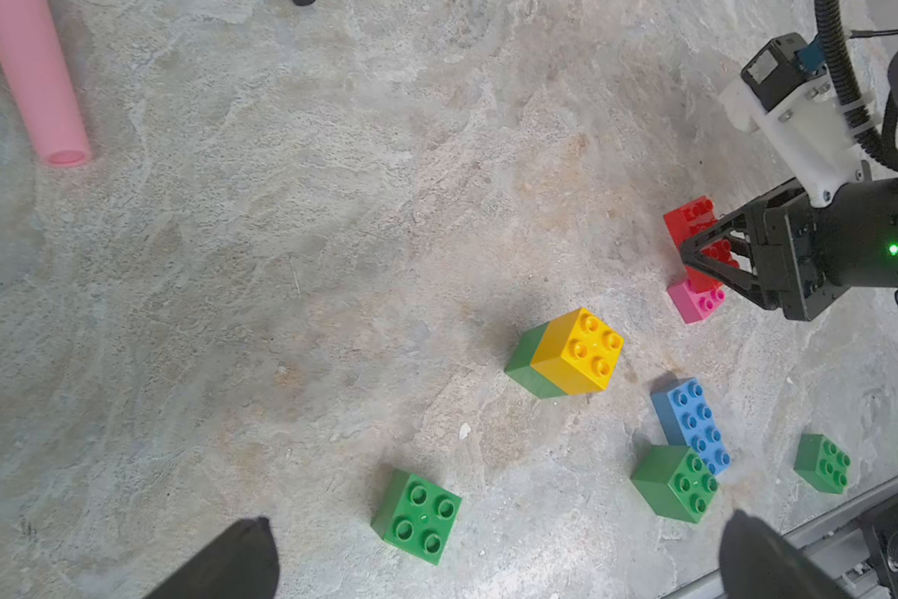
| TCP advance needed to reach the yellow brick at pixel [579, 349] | 15 centimetres |
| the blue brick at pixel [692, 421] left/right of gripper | Right |
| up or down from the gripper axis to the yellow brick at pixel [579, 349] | Down |
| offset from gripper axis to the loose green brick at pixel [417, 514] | 4 centimetres left; 12 centimetres down |
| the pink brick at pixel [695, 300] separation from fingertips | 32 centimetres |
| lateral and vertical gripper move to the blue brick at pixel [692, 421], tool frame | 14 centimetres right; 16 centimetres down |
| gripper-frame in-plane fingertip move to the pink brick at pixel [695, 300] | 15 centimetres right; 11 centimetres down |
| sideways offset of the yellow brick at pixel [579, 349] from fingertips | 4 centimetres right |
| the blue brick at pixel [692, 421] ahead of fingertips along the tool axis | 19 centimetres |
